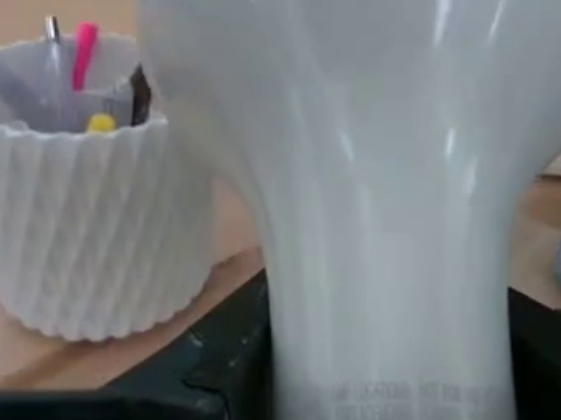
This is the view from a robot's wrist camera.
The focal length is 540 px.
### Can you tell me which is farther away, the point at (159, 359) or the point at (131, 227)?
The point at (131, 227)

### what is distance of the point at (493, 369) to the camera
7.2 cm

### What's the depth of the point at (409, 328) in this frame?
7.2 cm

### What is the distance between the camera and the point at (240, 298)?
8.7 cm

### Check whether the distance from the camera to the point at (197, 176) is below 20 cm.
No

